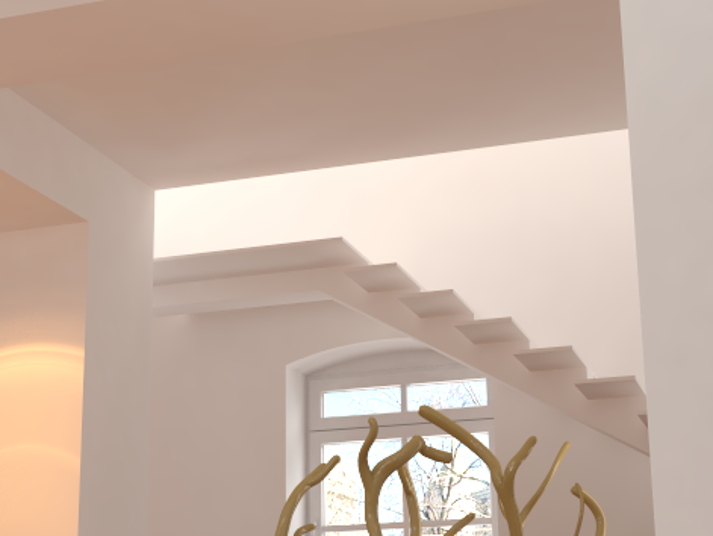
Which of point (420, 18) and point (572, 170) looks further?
point (572, 170)

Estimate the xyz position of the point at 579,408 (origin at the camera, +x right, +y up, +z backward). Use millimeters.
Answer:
(1164, -733, -6971)

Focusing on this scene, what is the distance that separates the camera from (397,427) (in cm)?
831

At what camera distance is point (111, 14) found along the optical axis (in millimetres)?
4637

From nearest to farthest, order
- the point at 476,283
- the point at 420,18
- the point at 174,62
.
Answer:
the point at 420,18
the point at 174,62
the point at 476,283

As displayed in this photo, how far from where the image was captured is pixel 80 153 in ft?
22.1

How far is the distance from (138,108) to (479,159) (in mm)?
2572

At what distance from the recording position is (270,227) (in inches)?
338

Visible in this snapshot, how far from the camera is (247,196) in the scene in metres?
8.70

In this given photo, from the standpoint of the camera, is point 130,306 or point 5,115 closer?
point 5,115

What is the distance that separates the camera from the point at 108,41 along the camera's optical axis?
4835mm

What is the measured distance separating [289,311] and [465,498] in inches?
93.9

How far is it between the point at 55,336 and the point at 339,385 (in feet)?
7.73

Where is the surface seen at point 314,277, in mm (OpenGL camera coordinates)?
(-240, -58, -7656)

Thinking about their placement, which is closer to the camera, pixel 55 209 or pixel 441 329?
pixel 55 209

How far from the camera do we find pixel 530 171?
8130 millimetres

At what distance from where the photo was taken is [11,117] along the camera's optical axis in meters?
6.17

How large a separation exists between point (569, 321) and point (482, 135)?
1.54 meters

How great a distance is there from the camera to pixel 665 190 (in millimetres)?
1218

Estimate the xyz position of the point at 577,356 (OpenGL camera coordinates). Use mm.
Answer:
(1120, -449, -6764)

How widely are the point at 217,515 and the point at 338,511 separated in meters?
2.11

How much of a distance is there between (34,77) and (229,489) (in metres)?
3.74

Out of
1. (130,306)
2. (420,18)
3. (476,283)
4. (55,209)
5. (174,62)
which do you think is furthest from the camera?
(476,283)
